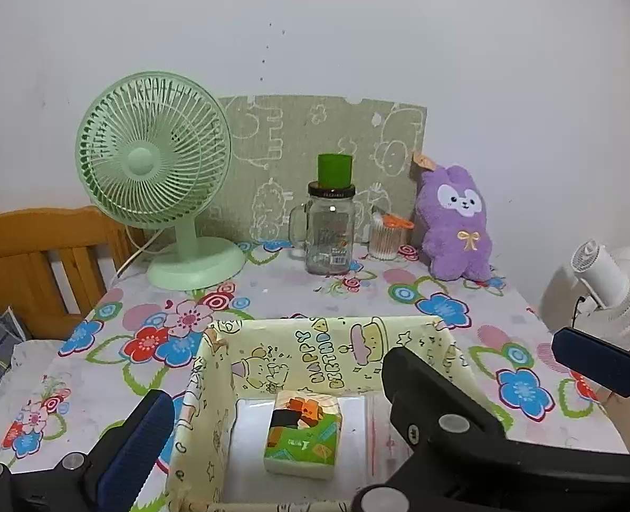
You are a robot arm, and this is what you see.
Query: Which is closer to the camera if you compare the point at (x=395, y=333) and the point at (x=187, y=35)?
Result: The point at (x=395, y=333).
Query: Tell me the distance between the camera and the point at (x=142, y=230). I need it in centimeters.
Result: 61.5 cm.
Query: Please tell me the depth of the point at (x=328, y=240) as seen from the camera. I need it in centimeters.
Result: 49.2 cm.
